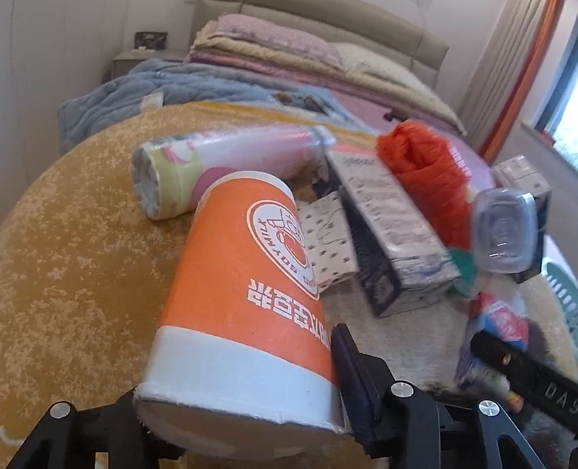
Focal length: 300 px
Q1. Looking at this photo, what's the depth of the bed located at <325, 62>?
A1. 1.400m

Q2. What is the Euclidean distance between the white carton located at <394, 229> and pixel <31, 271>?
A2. 0.228m

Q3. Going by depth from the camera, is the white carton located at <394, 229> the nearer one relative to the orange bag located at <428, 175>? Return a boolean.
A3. True

